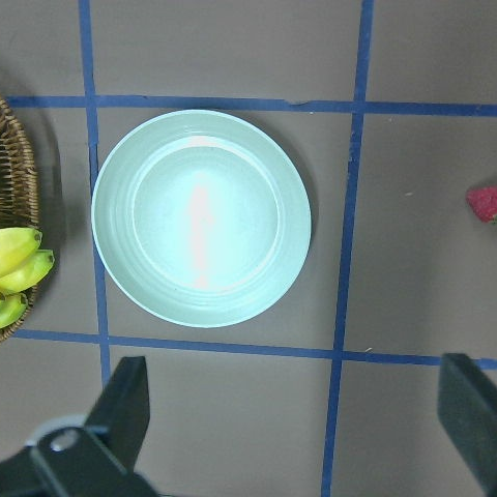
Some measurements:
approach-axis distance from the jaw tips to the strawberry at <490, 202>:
25.9 centimetres
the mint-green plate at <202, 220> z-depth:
44.8 centimetres
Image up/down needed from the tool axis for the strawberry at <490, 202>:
Up
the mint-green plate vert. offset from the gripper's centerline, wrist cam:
0.4 centimetres up
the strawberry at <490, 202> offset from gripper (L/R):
17.6 centimetres right
